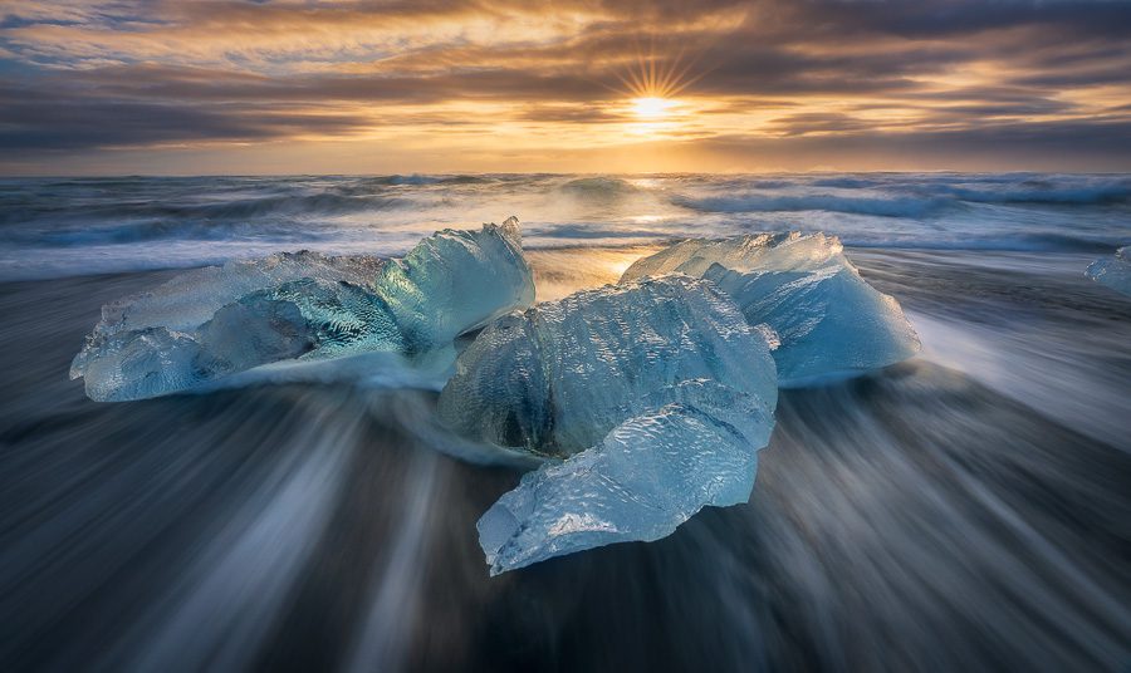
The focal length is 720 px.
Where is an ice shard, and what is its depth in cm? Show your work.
Pixel: (304, 312)
Edge pixels: (74, 360), (527, 266)
Size in the image = √((527 - 74)² + (360 - 266)²) = 463 px
Real size ≈ 120.0 cm
Depth = focal length · real size / size in the image = 720 · 120.0 / 463 = 186.6 cm
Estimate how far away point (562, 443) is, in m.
1.431
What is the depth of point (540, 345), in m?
1.531
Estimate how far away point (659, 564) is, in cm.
122.6
